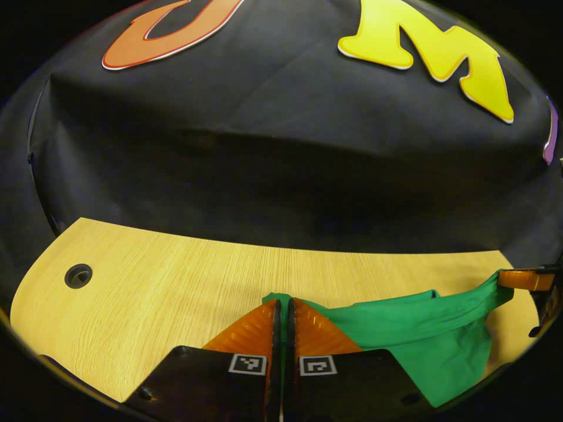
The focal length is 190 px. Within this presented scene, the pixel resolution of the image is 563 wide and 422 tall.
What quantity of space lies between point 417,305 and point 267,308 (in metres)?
0.17

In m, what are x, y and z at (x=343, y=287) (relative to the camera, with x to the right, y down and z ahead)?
(0.068, 0.096, 0.184)

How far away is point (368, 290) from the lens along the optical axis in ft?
0.59

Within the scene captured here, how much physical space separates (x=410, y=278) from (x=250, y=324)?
220mm

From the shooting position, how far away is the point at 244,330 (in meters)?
0.08

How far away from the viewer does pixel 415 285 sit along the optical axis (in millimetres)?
182

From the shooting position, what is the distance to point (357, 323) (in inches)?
5.34

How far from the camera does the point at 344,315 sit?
0.464 feet

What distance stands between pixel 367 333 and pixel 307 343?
0.329ft

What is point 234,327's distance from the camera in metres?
0.08

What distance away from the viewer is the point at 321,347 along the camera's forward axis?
0.218ft

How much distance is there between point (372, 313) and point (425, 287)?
4.35 inches

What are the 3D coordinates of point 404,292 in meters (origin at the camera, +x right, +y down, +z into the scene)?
(0.149, 0.115, 0.173)

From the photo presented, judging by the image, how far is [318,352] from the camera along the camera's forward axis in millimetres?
61

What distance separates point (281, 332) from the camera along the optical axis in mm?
90

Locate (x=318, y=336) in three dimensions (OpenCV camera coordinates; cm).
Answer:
(1.8, 7.6, 7.8)
